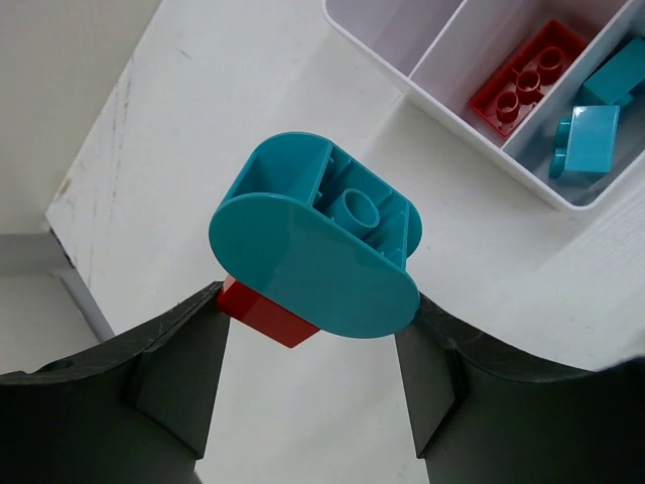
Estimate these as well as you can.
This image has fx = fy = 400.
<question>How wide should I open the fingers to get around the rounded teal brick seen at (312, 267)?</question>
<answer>59 mm.</answer>
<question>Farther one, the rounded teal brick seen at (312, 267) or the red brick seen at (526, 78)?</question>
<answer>The red brick.</answer>
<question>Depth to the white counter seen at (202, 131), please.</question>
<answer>384 mm.</answer>
